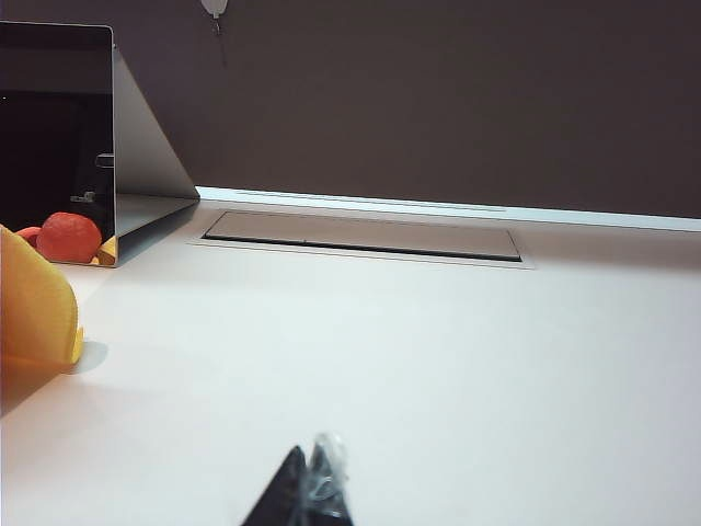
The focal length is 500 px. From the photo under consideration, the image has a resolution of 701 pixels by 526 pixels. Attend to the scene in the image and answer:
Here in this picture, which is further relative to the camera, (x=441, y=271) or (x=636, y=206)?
(x=636, y=206)

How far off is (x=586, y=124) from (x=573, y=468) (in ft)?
1.510

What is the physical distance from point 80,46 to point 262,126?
8.94 inches

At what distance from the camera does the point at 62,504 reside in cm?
26.4

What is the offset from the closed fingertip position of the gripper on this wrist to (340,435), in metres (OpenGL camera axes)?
(-0.002, -0.073, -0.220)

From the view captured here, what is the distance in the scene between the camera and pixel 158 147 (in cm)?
60.3

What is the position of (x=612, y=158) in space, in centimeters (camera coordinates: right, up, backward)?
(32.5, 13.1, -63.5)

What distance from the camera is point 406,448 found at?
307mm

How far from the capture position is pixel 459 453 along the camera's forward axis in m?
0.306

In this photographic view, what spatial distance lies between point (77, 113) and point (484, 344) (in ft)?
1.440

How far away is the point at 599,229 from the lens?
656 mm

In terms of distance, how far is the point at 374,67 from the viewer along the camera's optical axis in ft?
1.990

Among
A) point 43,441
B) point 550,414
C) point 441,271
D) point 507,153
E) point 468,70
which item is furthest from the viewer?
point 507,153

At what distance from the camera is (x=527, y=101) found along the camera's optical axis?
2.006ft

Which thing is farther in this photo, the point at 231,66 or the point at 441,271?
the point at 231,66

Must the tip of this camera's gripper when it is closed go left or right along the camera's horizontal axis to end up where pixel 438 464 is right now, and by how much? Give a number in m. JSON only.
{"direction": "right", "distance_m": 0.058}

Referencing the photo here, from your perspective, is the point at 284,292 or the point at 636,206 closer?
the point at 284,292

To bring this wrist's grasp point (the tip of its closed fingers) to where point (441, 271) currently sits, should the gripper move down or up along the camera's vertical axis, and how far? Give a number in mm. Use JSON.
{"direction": "up", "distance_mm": 27}

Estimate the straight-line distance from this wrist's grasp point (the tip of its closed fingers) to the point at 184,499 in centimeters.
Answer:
21.4

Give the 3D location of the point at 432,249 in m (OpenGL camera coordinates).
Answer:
(0.088, 0.014, -0.580)

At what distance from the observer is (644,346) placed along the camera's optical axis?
417 mm

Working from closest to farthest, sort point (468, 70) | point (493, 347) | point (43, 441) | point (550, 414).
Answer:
1. point (43, 441)
2. point (550, 414)
3. point (493, 347)
4. point (468, 70)

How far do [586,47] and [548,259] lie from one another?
0.250 meters

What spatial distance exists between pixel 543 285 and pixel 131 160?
0.497 meters

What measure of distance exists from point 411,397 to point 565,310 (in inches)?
7.90

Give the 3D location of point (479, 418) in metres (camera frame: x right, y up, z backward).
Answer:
(0.082, -0.104, -0.333)

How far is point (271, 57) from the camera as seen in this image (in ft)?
2.002
